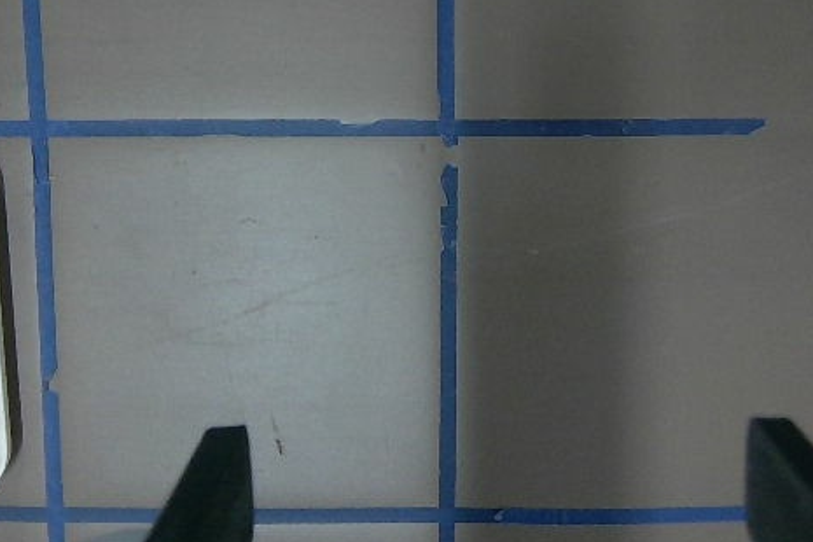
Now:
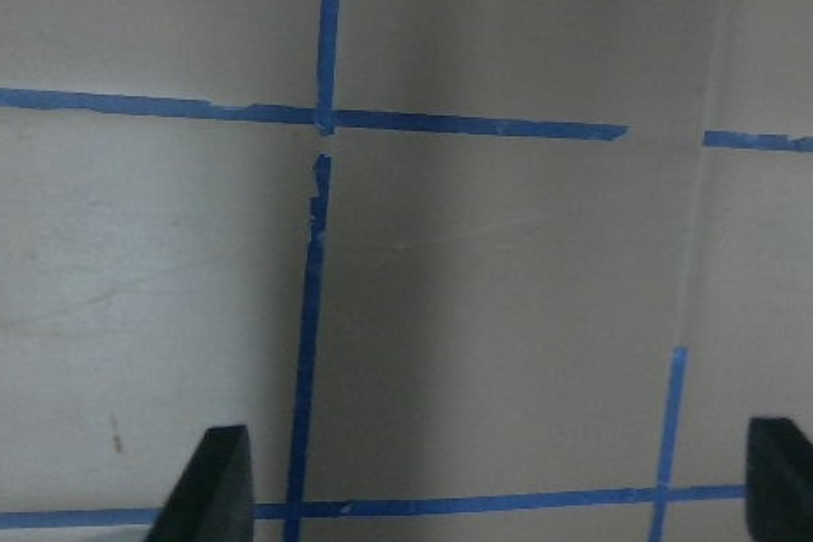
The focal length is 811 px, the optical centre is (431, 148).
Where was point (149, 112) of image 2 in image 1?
[287, 134]
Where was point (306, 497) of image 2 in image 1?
[458, 502]
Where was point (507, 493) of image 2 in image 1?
[661, 505]
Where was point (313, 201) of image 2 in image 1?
[443, 211]
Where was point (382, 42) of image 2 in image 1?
[500, 52]
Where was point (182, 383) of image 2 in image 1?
[331, 389]
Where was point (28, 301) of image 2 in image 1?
[192, 313]
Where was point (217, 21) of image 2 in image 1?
[343, 45]
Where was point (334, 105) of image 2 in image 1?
[457, 116]
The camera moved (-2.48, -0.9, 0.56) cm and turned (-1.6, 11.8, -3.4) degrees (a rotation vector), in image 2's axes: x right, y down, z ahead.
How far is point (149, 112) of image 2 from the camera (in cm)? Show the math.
Match in image 1: (287, 134)
Lens distortion: small
Without the rotation = (287, 134) rotated by (1.6, -11.8, 3.4) degrees = (107, 95)
Parallax in x = 107 − 149 = -42 px
Pixels from centre = 107 − 431 = -324 px
Depth = (focal length × move right − pixels from centre × move ahead) ÷ parallax = (811 × (-2.48) − (-324) × 0.56) ÷ (-42) = (-2011.28 − (-181.44)) ÷ (-42) = -1829.84 ÷ (-42) = 43.6 cm
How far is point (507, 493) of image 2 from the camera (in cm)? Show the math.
Match in image 1: (661, 505)
Lens distortion: small
Without the rotation = (661, 505) rotated by (1.6, -11.8, 3.4) degrees = (467, 475)
Parallax in x = 467 − 507 = -40 px
Pixels from centre = 467 − 431 = 36 px
Depth = (focal length × move right − pixels from centre × move ahead) ÷ parallax = (811 × (-2.48) − 36 × 0.56) ÷ (-40) = (-2011.28 − 20.16) ÷ (-40) = -2031.44 ÷ (-40) = 50.8 cm
